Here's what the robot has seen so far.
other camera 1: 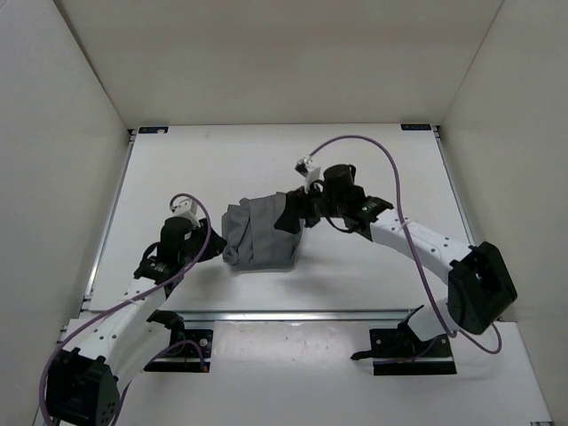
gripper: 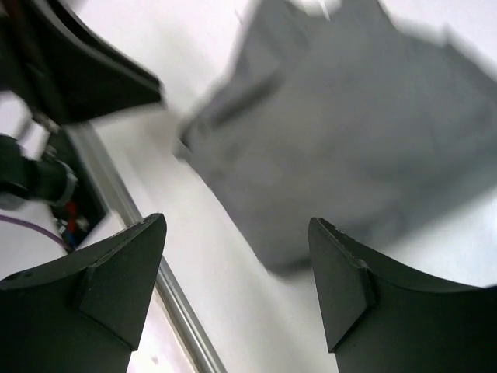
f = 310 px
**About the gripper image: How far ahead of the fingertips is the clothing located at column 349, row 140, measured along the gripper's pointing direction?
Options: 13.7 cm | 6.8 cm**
13.7 cm

